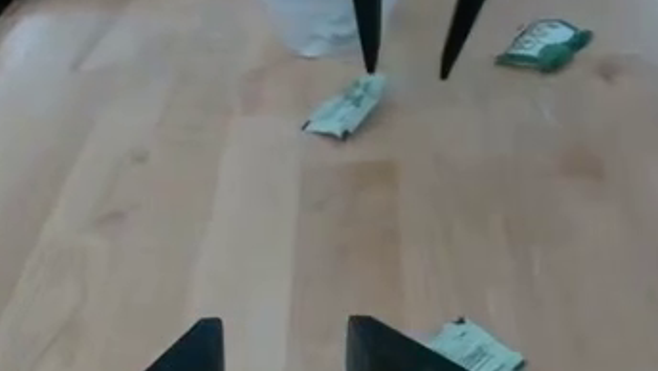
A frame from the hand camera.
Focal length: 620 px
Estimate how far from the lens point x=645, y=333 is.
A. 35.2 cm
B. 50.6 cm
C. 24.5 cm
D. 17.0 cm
C
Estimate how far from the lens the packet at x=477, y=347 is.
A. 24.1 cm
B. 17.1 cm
A
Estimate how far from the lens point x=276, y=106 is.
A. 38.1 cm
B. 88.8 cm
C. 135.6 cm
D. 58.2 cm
A
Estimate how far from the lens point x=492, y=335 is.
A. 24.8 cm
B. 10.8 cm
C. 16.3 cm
A
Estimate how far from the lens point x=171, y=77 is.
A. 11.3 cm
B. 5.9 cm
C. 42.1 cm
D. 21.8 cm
C
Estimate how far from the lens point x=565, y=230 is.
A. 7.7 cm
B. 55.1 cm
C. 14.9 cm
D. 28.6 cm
D
